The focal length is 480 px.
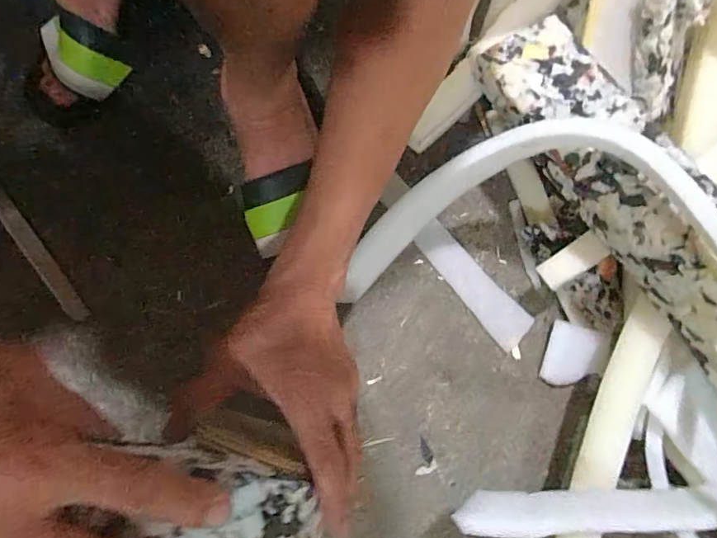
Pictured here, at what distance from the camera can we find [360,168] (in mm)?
306

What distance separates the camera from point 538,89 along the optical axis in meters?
0.386

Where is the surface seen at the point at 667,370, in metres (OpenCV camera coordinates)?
(0.236, 0.077, 0.366)

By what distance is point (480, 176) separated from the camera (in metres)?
0.393

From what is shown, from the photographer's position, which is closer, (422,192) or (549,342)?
(422,192)

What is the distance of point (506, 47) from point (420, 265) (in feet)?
0.663

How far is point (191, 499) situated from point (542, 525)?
0.220 m

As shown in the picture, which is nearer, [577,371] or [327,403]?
[327,403]

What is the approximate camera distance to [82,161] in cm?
52.3

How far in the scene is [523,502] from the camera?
30.8 centimetres

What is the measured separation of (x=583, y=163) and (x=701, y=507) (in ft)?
0.827

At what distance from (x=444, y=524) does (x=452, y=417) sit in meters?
0.089

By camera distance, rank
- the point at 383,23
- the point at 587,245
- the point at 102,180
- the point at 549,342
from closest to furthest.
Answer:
the point at 383,23 < the point at 587,245 < the point at 549,342 < the point at 102,180

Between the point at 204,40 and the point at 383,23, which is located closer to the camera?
the point at 383,23

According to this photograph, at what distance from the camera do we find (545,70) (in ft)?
1.282

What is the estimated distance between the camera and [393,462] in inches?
16.79

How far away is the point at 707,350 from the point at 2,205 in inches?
25.26

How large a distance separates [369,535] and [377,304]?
0.203m

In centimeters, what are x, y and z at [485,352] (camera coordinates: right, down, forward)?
(11.9, 7.9, 44.9)

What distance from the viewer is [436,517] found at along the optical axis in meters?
0.409

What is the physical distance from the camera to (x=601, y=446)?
1.160 feet

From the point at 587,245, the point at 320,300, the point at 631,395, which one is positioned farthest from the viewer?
the point at 587,245

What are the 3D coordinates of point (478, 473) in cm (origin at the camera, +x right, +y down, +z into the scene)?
(10.6, 18.0, 41.9)
